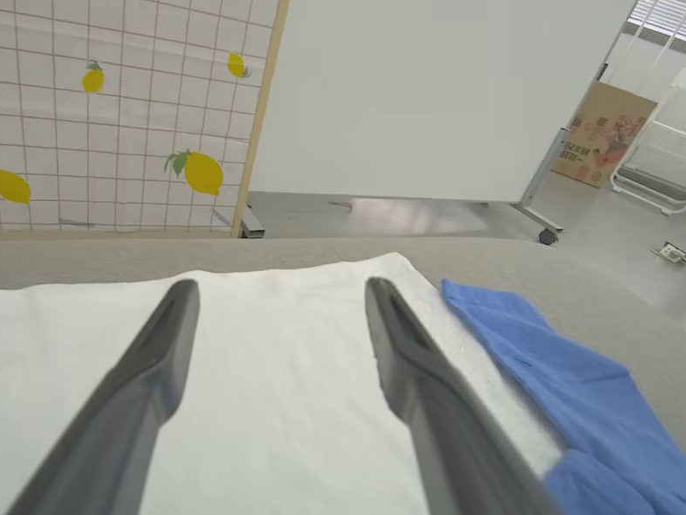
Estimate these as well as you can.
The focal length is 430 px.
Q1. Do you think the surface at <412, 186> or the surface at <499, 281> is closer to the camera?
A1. the surface at <499, 281>

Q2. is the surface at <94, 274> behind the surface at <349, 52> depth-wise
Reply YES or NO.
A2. NO

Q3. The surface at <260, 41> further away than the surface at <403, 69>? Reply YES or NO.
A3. NO

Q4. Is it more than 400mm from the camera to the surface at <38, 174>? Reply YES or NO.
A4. YES

